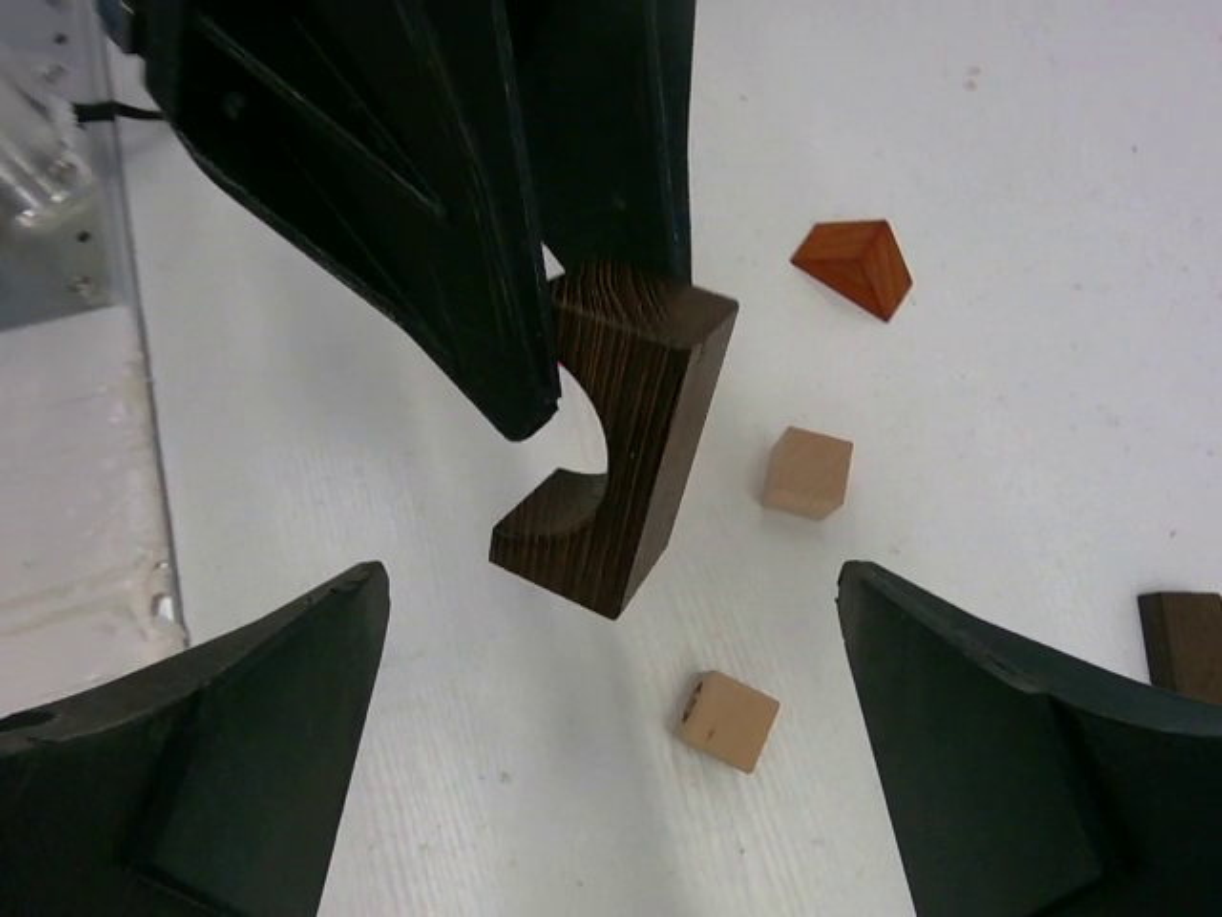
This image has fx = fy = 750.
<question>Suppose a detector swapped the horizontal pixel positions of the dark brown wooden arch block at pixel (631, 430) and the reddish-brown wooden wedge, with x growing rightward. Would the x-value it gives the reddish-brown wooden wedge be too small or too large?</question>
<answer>Too small</answer>
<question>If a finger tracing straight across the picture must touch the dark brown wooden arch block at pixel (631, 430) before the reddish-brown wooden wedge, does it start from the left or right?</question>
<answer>Left</answer>
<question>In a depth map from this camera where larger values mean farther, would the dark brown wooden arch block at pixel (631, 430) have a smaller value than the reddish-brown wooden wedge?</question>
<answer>Yes</answer>
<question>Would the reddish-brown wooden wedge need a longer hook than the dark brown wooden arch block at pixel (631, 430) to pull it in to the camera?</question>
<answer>Yes</answer>
